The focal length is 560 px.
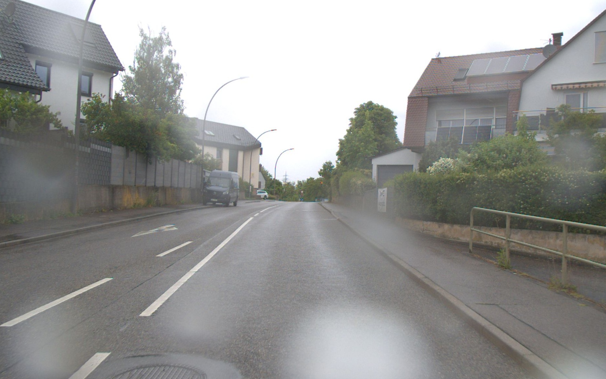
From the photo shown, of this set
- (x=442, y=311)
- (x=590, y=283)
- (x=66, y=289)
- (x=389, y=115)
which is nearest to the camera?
(x=442, y=311)

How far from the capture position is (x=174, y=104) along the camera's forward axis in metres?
50.6

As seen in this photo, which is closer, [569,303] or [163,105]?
[569,303]

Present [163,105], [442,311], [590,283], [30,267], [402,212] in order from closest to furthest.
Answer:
[442,311], [590,283], [30,267], [402,212], [163,105]

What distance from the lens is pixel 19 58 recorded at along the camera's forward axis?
28638mm

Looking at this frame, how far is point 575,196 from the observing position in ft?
41.1

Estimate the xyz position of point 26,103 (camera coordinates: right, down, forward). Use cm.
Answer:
(-1293, -383, 2646)

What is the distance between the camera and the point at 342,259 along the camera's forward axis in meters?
12.0

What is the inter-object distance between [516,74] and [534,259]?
81.8 ft

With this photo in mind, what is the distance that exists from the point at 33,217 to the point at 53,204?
166cm

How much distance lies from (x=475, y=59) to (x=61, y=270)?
34152mm

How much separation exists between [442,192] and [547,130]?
12.3 metres

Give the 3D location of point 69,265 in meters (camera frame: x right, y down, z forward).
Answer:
(-4.39, 1.36, 10.65)

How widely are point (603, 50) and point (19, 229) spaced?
93.3ft

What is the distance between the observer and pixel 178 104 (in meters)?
50.6

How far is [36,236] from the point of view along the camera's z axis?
1499cm

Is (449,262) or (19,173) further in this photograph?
(19,173)

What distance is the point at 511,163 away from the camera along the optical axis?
1513cm

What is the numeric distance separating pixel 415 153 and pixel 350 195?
20.3ft

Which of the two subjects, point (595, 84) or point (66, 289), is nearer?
point (66, 289)

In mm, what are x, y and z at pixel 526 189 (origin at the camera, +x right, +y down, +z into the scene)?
(5287, 5, 13159)

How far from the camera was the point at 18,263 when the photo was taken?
1093cm

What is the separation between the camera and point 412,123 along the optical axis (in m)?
36.6
